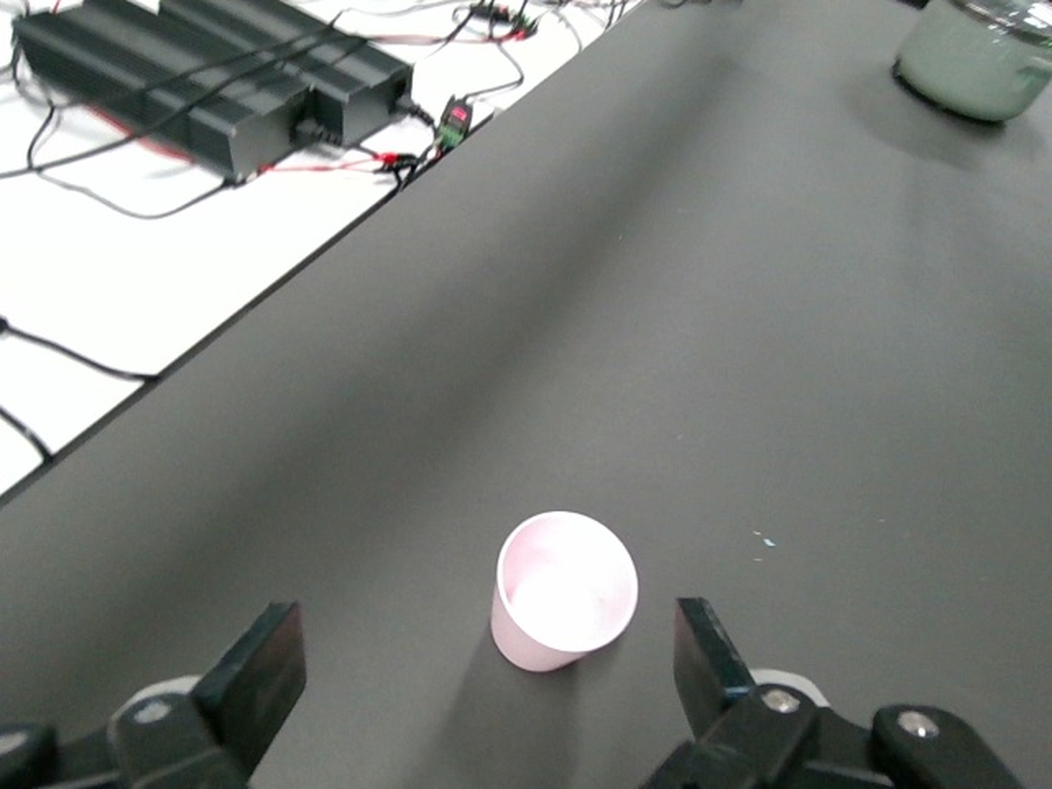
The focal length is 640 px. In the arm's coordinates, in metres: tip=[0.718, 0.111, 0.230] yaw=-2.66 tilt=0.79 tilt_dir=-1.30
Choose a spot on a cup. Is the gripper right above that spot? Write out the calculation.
Cup: pixel (562, 594)
Going straight down, the gripper lands at: (431, 782)
Gap right in the picture ≈ 0.071 m
Gap up in the picture ≈ 0.099 m
Picture right, in the arm's axes = (cos(yaw), sin(yaw)) = (cos(-2.66), sin(-2.66)) = (-0.886, -0.463)
Picture up, in the arm's axes = (-sin(yaw), cos(yaw)) = (0.463, -0.886)
Move = gap right × picture right + gap up × picture up = 0.071 × (-0.886, -0.463) + 0.099 × (0.463, -0.886) = (-0.017, -0.121) m
Target = tip + move = (0.718, 0.111) + (-0.017, -0.121) = (0.701, -0.010) m
Length of the move = √((-0.017)² + (-0.121)²) = 0.122 m
Lined up (within 0.02 m)? 0.122 ≥ 0.02, so no
